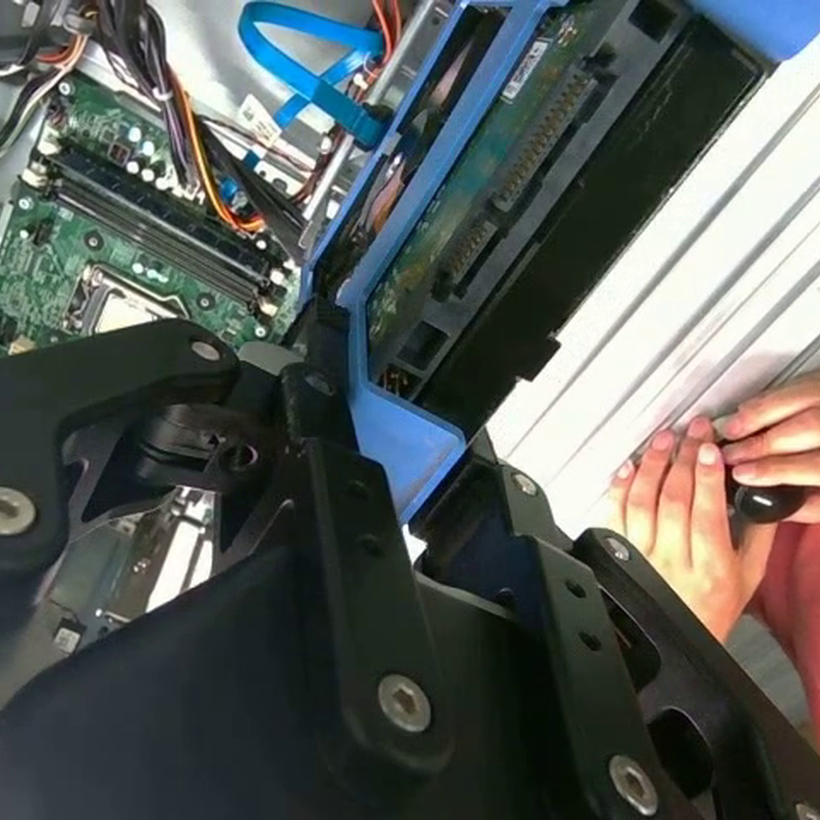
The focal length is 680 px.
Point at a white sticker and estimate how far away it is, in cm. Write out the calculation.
Location: (251, 115)
Edges: (242, 105), (276, 139)
Apparent span = √((276 - 242)² + (139 - 105)²) = 48 px
Real span ≈ 2.4 cm
Depth = focal length · real span / apparent span = 680 · 2.4 / 48 = 34.0 cm
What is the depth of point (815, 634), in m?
0.63
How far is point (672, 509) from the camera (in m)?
0.46
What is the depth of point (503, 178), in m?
0.11
